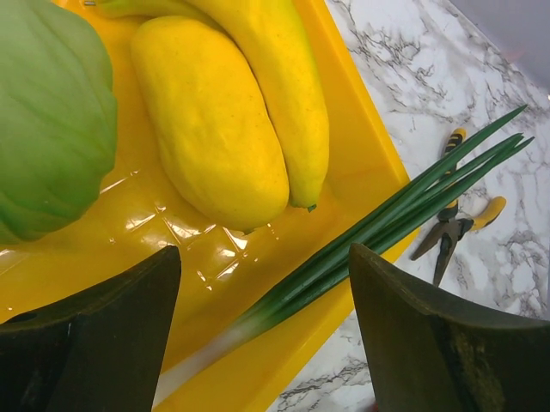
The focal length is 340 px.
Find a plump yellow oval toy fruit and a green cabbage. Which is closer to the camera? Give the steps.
Plump yellow oval toy fruit: pixel (222, 160), depth ≈ 15.9 cm
Green cabbage: pixel (58, 102), depth ≈ 10.4 cm
Comparison: 10.4 < 15.9
Closer to the camera: green cabbage
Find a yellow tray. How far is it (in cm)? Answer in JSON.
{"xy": [138, 216], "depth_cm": 18.7}
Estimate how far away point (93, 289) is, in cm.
9.5
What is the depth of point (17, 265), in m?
0.157
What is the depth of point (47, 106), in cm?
10.2
